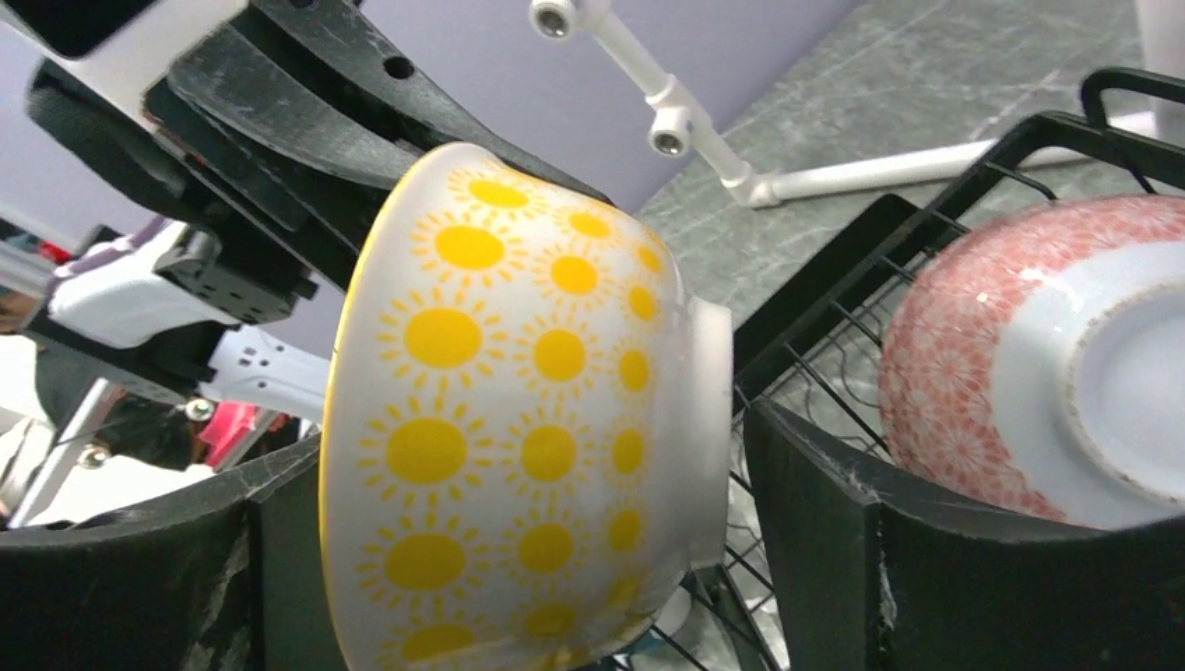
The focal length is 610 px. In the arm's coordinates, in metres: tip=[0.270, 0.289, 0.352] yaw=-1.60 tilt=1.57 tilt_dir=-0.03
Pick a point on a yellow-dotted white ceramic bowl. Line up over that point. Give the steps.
Yellow-dotted white ceramic bowl: pixel (528, 404)
Going straight down, the gripper lands at: (966, 654)
Gap right in the picture ≈ 0.030 m, after correcting for the viewing angle (in raw pixels, the point is left of the landing spot)
Gap up in the picture ≈ -0.034 m, after correcting for the viewing angle (in raw pixels, the point is above the landing spot)
Picture right, in the arm's axes = (cos(yaw), sin(yaw)) = (cos(-1.60), sin(-1.60)) = (-0.029, -1.000)
Picture up, in the arm's axes = (-sin(yaw), cos(yaw)) = (1.000, -0.029)
Move = gap right × picture right + gap up × picture up = 0.030 × (-0.029, -1.000) + (-0.034) × (1.000, -0.029) = (-0.035, -0.029) m
New position = tip + move = (0.270, 0.289) + (-0.035, -0.029) = (0.235, 0.260) m
Distance to move = √((-0.035)² + (-0.029)²) = 0.045 m
Lined up before the move (within 0.02 m)? 0.045 ≥ 0.02, so no
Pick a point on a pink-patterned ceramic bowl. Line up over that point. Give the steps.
Pink-patterned ceramic bowl: pixel (1034, 364)
Going straight down, the gripper lands at: (966, 654)
Gap right in the picture ≈ 0.091 m
Gap up in the picture ≈ 0.004 m
Picture right, in the arm's axes = (cos(yaw), sin(yaw)) = (cos(-1.60), sin(-1.60)) = (-0.029, -1.000)
Picture up, in the arm's axes = (-sin(yaw), cos(yaw)) = (1.000, -0.029)
Move = gap right × picture right + gap up × picture up = 0.091 × (-0.029, -1.000) + 0.004 × (1.000, -0.029) = (0.001, -0.091) m
New position = tip + move = (0.270, 0.289) + (0.001, -0.091) = (0.271, 0.198) m
Distance to move = √(0.001² + (-0.091)²) = 0.091 m
Lined up before the move (within 0.02 m)? 0.091 ≥ 0.02, so no
